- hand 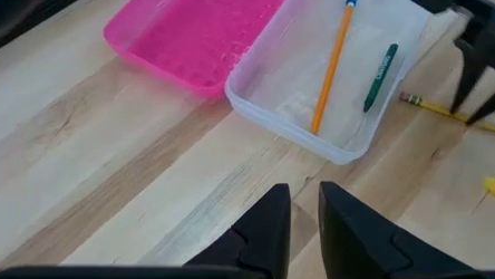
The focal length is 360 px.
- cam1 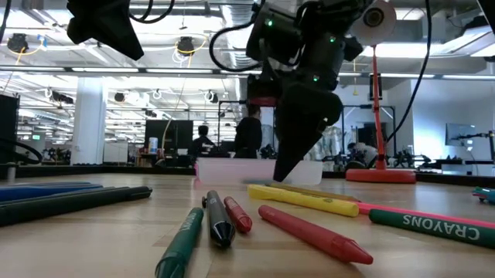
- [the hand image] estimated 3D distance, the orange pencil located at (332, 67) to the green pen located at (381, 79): 1.9 in
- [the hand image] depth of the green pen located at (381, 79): 13.6 in
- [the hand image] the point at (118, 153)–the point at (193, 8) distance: 7.0 in
